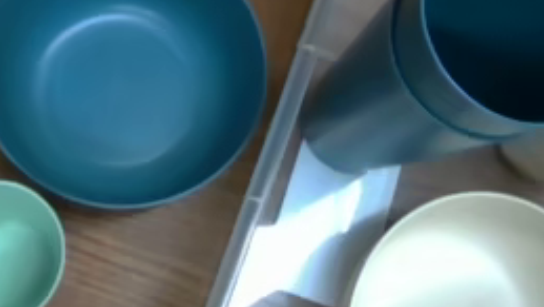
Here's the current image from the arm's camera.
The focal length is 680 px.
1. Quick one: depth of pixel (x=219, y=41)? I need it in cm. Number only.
43.9
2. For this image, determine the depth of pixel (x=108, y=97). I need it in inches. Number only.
17.3
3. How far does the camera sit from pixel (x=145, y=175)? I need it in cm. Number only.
43.2
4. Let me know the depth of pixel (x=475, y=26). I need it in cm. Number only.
35.0
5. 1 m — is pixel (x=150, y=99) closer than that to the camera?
Yes.
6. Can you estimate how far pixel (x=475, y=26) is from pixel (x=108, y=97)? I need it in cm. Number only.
22.8
